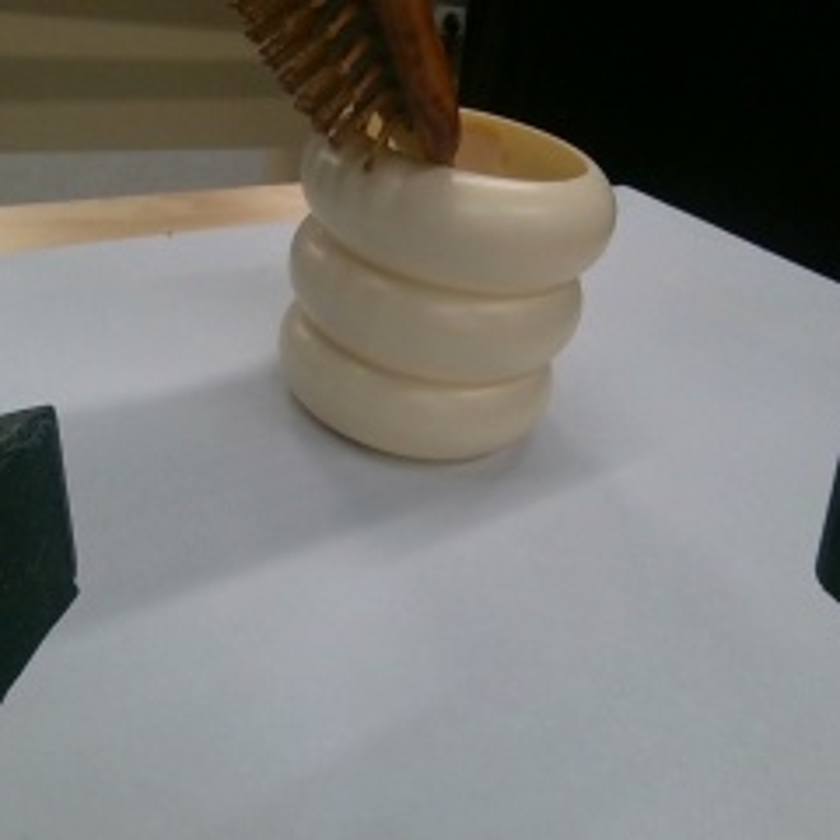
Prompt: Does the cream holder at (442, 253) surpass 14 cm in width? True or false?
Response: False

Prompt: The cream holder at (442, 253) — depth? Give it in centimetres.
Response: Around 21.7 cm

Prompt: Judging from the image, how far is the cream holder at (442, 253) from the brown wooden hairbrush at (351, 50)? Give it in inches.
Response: Around 2.3 in

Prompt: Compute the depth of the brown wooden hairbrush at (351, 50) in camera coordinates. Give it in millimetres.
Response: Around 186 mm

